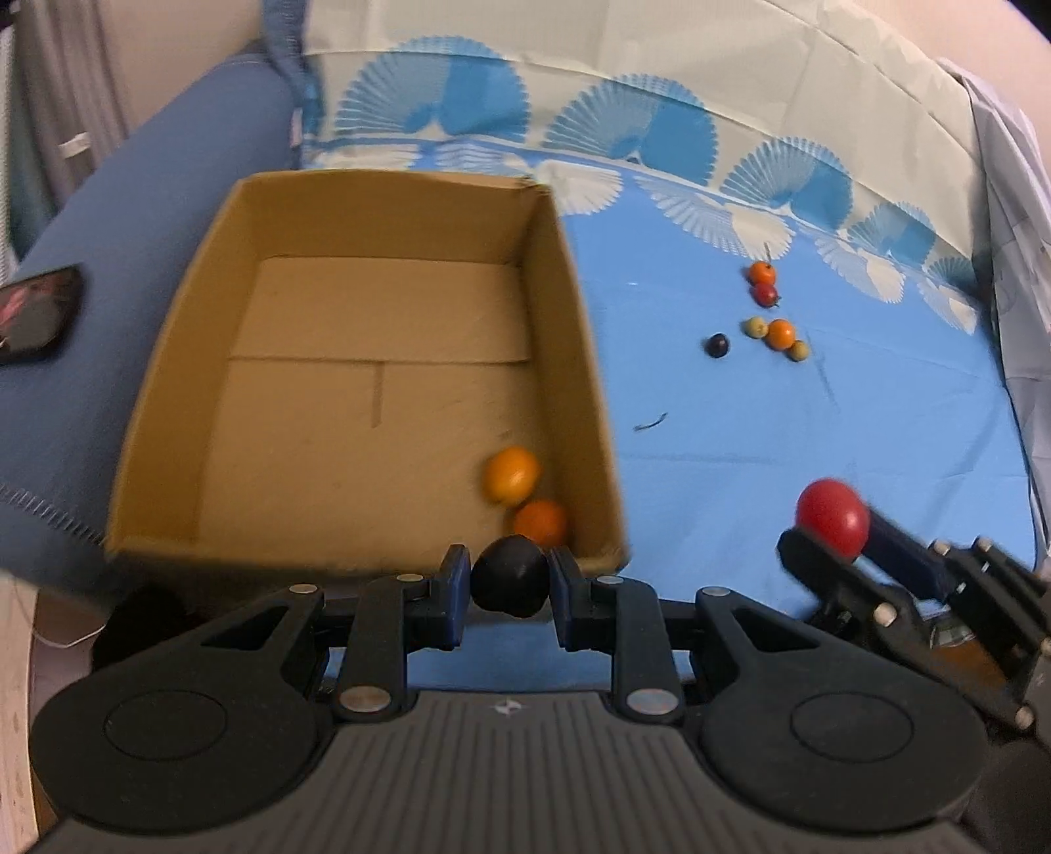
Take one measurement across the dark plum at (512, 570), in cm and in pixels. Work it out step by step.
Physical size: about 2.3 cm
Edges: (503, 613), (521, 535)
Size in the image = sqrt((521 - 503)^2 + (613 - 535)^2) = 80 px
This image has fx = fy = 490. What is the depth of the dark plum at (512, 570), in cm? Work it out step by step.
Distance from the camera = focal length * physical size / size in the image = 490 * 2.3 / 80 = 14.1 cm
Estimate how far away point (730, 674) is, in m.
0.07
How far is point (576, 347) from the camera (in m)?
0.32
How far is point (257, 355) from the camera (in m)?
0.37
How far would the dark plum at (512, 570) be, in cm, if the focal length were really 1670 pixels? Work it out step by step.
Distance from the camera = focal length * physical size / size in the image = 1670 * 2.3 / 80 = 48.0 cm
